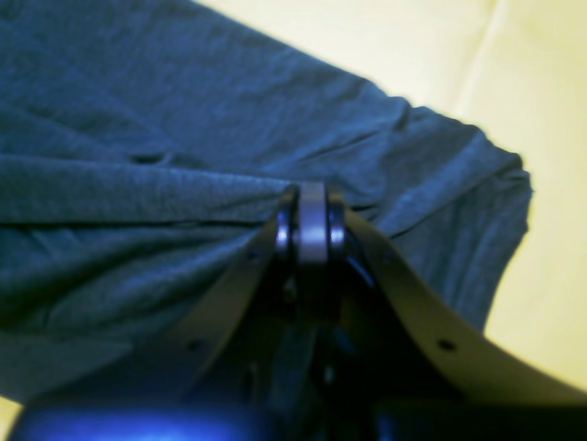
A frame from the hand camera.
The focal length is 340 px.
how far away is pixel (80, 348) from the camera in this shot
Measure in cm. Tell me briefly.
16.3 centimeters from the camera.
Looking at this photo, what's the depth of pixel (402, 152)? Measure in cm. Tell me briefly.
Around 19.4 centimeters.
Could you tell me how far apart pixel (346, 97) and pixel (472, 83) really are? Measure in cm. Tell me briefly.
Estimated: 9.0 centimeters.
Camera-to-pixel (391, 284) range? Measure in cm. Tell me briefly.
7.3 centimeters from the camera.
